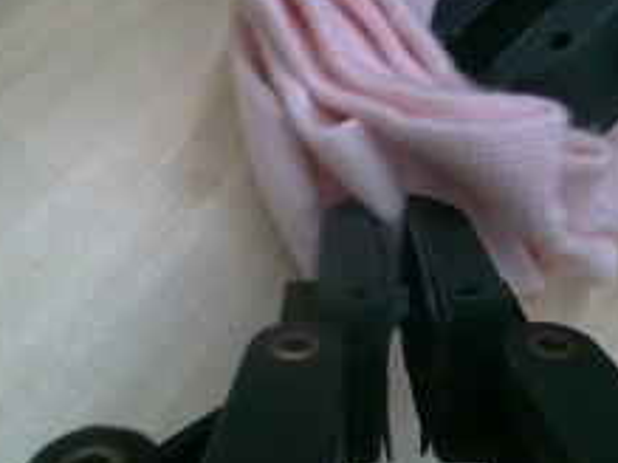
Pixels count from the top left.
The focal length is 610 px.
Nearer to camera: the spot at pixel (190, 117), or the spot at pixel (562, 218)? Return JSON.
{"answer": "spot at pixel (562, 218)"}
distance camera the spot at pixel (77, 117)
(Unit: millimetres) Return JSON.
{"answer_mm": 112}
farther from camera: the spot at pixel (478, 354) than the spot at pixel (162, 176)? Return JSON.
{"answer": false}
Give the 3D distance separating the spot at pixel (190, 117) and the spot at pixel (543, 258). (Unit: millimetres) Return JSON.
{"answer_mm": 70}
